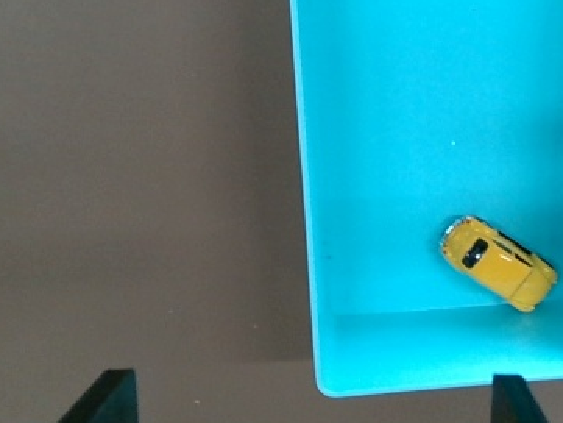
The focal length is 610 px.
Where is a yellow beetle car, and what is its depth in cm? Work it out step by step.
Pixel: (474, 247)
Opposite edges: (446, 229), (546, 294)
Span in the image = √((546 − 446)² + (294 − 229)²) = 119 px
Actual span ≈ 10.0 cm
Depth = focal length × actual span ÷ span in the image = 610 × 10.0 ÷ 119 = 51.3 cm
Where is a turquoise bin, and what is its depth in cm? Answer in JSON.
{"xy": [478, 67], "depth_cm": 48.5}
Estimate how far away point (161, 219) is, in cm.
49.9
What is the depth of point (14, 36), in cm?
45.5
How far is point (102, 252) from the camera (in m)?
0.503
